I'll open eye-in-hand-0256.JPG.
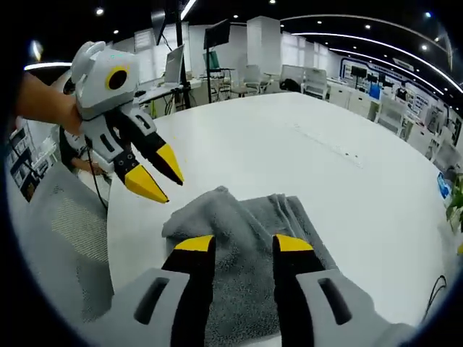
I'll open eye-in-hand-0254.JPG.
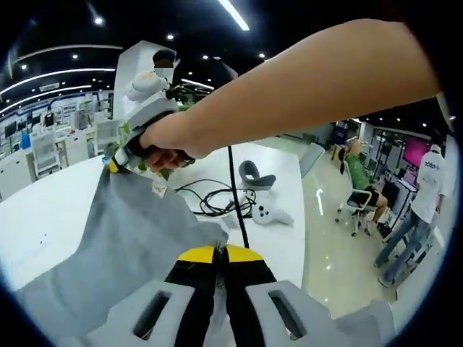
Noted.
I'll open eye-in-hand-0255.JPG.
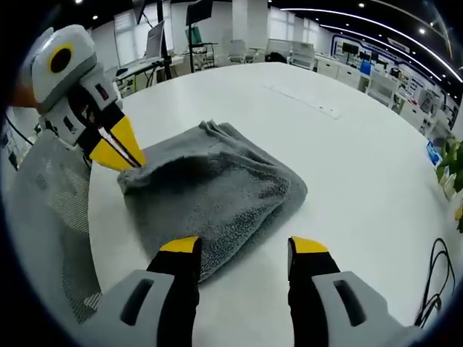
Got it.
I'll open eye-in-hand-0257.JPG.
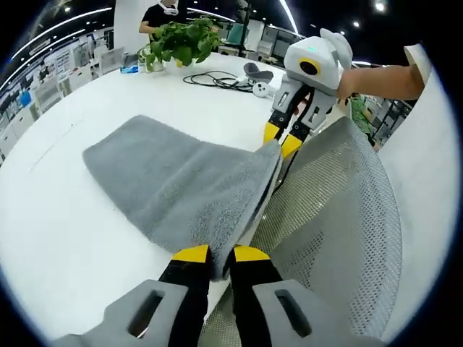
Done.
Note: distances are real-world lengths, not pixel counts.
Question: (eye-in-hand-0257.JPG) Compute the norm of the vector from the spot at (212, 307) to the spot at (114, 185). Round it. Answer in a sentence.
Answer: The 3D distance between the spot at (212, 307) and the spot at (114, 185) comes to 0.2 m.

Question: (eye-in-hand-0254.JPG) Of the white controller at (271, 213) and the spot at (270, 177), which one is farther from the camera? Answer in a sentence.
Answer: Ranking the spot at (270, 177) and the white controller at (271, 213) by depth, the farther comes out as the spot at (270, 177).

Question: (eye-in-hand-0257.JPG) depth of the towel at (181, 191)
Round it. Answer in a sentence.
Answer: The photo places the towel at (181, 191) at a depth of 0.2 m.

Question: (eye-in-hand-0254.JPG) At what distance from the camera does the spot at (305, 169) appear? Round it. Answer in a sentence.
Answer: The camera sees the spot at (305, 169) at a depth of 0.9 m.

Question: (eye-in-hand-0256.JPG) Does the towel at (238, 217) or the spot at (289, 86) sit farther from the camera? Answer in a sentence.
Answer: Out of the towel at (238, 217) and the spot at (289, 86), the one further from the camera is the spot at (289, 86).

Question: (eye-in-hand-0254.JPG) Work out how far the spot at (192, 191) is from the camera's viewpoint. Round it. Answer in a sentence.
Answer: The distance from the camera to the spot at (192, 191) is 0.6 m.

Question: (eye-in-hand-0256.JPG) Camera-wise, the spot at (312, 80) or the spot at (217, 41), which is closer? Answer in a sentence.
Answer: Of the spot at (312, 80) and the spot at (217, 41), nearest the camera position is the spot at (217, 41).

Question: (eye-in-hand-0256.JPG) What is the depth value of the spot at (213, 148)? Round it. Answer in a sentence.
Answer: The camera sees the spot at (213, 148) at a depth of 0.4 m.

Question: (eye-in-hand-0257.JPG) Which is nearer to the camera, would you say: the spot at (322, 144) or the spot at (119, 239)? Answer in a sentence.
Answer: Comparing the spot at (322, 144) with the spot at (119, 239), the nearer to the camera is the spot at (119, 239).

